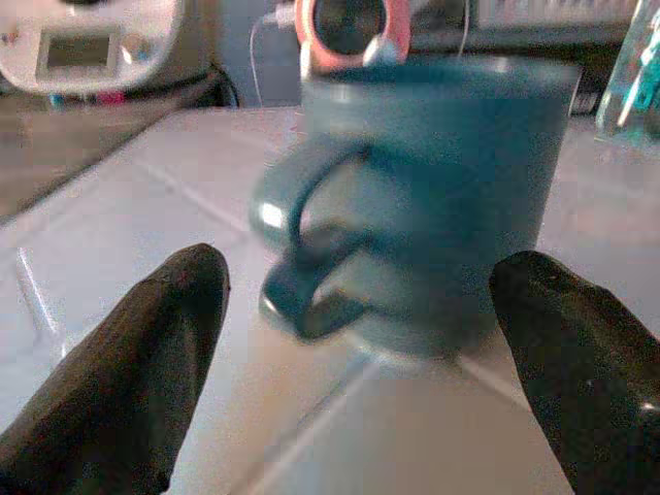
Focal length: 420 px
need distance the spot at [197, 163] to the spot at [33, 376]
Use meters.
approx. 0.238 meters
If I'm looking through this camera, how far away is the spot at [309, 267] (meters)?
approx. 0.104 meters
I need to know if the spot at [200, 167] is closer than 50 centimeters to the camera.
yes
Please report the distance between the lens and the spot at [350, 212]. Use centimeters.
approx. 11.6 centimeters
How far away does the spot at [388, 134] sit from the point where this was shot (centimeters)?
approx. 10.3 centimeters
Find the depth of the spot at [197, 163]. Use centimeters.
approx. 35.2 centimeters
